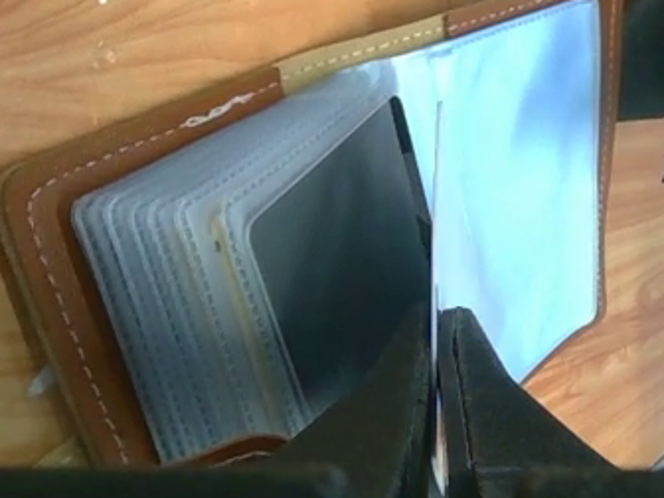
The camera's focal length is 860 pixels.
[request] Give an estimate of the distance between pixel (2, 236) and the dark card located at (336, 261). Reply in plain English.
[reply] The distance is about 0.049 m.
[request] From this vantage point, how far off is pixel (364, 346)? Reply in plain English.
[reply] Maybe 0.145 m.
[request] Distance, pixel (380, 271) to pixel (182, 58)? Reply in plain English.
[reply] The distance is about 0.048 m.
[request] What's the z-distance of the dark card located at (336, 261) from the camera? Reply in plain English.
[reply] 0.140 m or so.
